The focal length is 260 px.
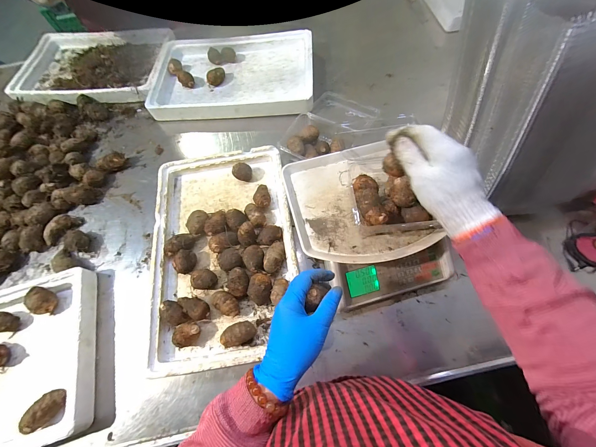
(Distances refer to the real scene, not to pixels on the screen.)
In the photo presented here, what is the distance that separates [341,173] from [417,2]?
0.894 meters

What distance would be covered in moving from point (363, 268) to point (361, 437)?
0.990 feet

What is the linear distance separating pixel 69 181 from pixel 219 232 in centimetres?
48.3

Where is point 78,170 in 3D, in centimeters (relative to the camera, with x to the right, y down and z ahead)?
(-56.9, -13.7, 67.7)

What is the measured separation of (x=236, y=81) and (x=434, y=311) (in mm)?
826

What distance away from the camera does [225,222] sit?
1.848ft

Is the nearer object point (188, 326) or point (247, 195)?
point (188, 326)

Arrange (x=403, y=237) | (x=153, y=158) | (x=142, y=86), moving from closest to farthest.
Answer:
(x=403, y=237)
(x=153, y=158)
(x=142, y=86)

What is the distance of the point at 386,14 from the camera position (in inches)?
37.38

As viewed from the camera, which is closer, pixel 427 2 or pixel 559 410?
pixel 559 410

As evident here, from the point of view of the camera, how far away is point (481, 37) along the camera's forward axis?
44.6cm

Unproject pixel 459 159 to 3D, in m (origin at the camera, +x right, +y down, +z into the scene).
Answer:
(0.176, -0.070, 0.284)

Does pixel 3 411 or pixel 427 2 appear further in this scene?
pixel 427 2

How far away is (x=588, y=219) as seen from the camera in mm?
577

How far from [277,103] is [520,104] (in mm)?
530

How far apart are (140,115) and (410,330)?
94.0 cm

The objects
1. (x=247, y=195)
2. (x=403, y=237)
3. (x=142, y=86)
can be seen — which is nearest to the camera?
(x=403, y=237)

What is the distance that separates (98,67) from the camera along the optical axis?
82.8cm

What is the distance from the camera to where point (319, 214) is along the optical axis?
482 mm

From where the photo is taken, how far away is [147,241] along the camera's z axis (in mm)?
624

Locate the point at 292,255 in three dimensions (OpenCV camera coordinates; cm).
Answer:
(-1.0, 6.4, 52.5)

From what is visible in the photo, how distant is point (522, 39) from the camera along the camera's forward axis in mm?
356

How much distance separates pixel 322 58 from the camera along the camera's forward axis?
873 mm
